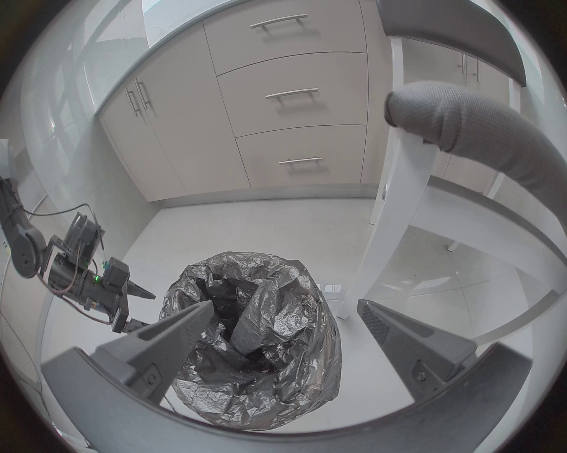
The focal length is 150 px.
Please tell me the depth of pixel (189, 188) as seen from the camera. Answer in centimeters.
About 69.6 centimeters from the camera.
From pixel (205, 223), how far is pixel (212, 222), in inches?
Roughly 1.5 inches in a straight line.
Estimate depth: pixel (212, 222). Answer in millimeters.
Depth: 718 millimeters.
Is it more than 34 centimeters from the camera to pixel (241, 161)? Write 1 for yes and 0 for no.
1
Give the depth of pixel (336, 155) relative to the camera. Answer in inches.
It's roughly 19.4 inches from the lens.
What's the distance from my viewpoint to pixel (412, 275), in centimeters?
Around 37.7 centimeters.
